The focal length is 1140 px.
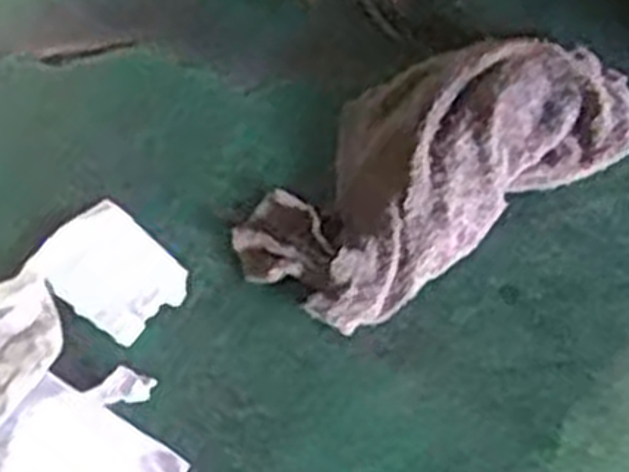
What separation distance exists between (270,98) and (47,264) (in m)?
0.148

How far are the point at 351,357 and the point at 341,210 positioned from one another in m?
0.077

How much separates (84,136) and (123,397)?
144 mm

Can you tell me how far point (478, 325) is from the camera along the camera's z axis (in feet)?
1.957

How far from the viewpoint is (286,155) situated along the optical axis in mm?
617

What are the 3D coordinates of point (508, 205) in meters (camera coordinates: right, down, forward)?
(0.105, -0.016, 0.612)

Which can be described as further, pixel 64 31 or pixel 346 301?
pixel 64 31

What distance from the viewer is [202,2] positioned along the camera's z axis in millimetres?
640

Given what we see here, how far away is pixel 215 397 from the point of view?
58.9cm

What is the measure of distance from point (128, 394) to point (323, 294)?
0.361 ft

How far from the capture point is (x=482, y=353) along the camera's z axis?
593 mm

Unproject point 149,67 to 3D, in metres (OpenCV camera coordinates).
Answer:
(-0.090, -0.092, 0.632)

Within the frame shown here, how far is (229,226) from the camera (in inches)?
23.98

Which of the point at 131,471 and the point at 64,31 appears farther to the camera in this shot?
the point at 64,31

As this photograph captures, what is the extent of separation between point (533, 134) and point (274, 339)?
6.81 inches

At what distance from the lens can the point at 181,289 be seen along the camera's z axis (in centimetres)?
59.6

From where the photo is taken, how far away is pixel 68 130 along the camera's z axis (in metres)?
0.622

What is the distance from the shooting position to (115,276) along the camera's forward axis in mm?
600

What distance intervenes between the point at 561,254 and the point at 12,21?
1.070ft

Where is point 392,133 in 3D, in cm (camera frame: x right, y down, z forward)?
(4.2, -5.5, 60.9)
